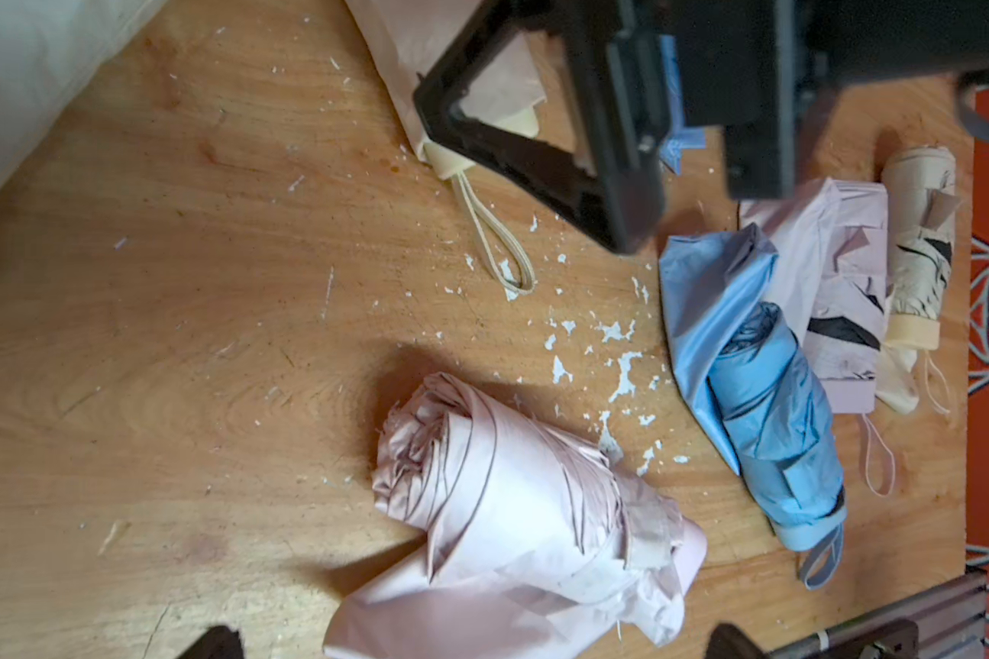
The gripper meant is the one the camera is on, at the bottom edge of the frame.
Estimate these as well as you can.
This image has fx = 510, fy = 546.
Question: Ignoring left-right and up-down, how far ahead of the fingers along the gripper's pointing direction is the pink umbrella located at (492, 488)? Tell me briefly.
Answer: 96 millimeters from the fingertips.

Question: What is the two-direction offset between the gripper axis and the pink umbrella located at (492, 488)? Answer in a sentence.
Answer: It's 8 millimeters right and 45 millimeters down in the gripper's frame.

